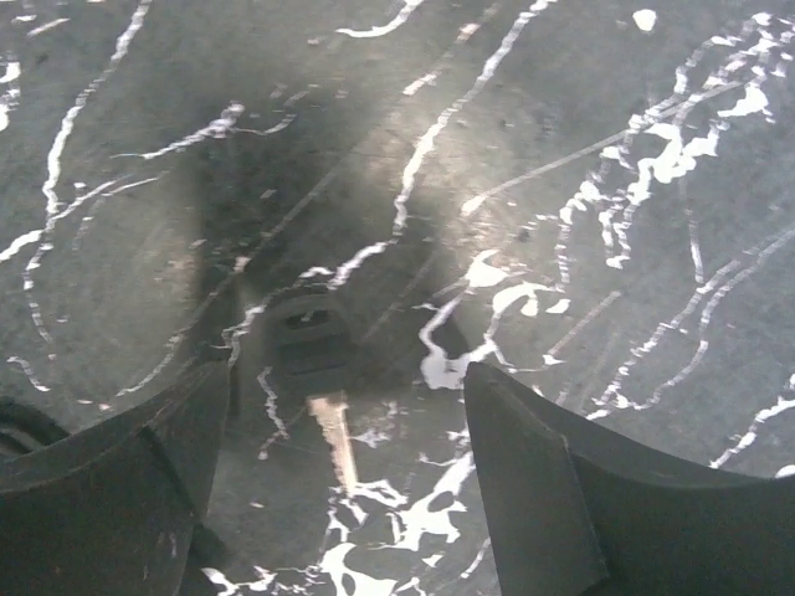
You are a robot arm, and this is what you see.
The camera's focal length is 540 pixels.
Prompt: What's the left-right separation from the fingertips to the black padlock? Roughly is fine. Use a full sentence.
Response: With respect to the gripper tips, the lateral displacement of the black padlock is 1 centimeter to the left.

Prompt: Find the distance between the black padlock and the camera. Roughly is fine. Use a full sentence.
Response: The estimated depth of the black padlock from the camera is 15 centimeters.

